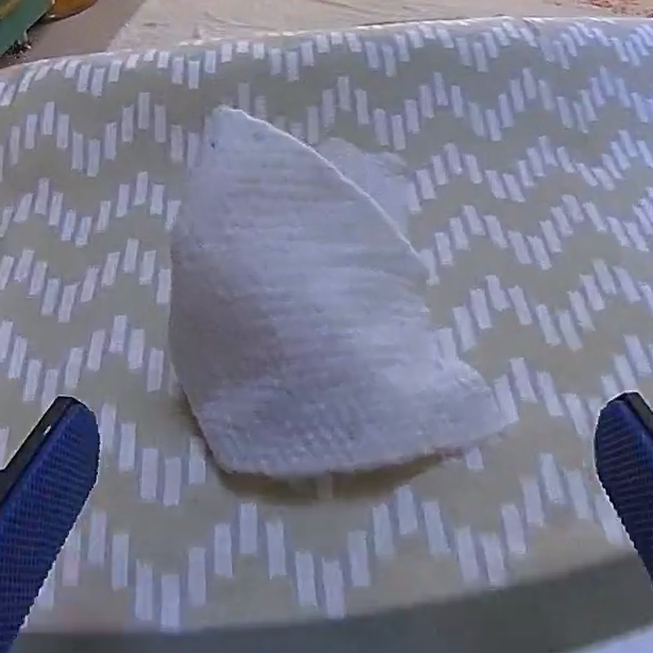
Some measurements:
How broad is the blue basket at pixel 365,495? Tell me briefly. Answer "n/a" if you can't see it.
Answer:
n/a
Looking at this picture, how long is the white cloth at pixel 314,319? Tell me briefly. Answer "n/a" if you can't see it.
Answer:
Best guess, 10.3 centimeters.
